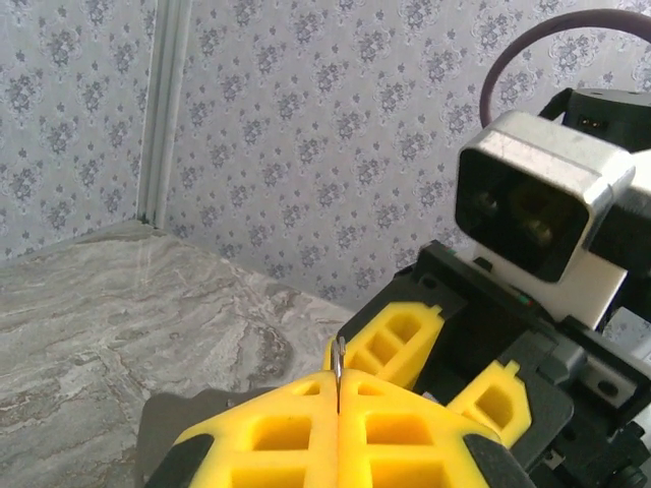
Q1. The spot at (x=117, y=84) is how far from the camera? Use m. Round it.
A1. about 0.68m

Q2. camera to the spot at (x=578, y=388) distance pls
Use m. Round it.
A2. about 0.14m

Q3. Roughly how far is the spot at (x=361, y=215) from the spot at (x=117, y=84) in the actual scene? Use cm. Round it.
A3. about 48cm

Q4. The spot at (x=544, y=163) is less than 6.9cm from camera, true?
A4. no

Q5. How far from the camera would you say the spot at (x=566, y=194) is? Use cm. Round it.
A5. about 10cm

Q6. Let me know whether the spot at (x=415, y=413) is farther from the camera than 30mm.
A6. yes

